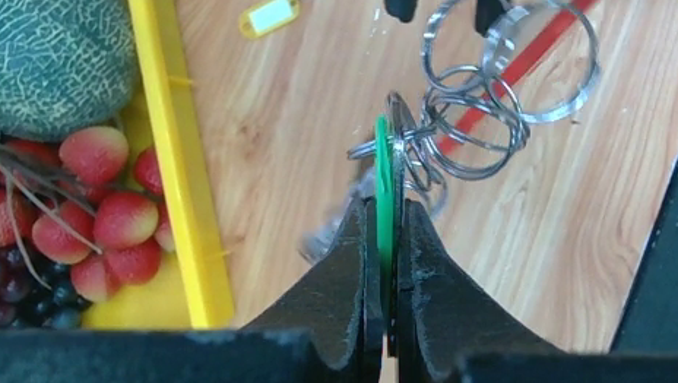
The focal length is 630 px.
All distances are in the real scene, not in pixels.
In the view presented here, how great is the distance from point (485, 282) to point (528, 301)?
0.03 m

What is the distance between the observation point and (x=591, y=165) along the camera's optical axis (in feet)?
1.25

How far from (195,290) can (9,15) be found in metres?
0.20

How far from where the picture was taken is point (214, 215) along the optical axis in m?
0.47

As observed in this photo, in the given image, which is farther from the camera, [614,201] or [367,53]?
[367,53]

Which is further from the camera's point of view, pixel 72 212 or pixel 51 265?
pixel 51 265

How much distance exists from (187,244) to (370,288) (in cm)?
32.9

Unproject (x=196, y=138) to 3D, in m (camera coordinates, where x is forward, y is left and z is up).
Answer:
(0.461, 0.101, 0.039)

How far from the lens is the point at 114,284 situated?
46.8 cm

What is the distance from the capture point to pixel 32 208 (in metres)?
0.43

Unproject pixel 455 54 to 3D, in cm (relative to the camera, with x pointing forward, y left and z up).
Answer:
(40.5, -7.7, 9.0)

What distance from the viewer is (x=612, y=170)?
0.38 m

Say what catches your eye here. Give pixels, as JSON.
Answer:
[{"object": "red keyring", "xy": [536, 53]}, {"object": "thin green tag", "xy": [383, 164]}]

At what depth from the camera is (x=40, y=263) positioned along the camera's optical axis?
0.47 metres

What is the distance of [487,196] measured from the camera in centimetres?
40.5

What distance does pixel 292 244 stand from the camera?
0.45 meters

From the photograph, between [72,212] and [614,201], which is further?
[72,212]

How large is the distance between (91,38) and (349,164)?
0.18 m
